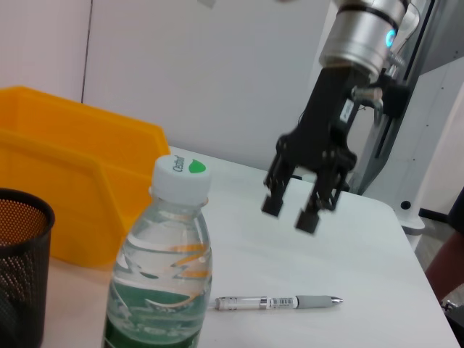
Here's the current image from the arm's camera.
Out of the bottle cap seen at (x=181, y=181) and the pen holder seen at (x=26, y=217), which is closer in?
the bottle cap
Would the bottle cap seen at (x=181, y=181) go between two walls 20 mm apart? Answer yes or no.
no
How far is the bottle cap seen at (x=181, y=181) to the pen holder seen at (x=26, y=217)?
approx. 17 cm
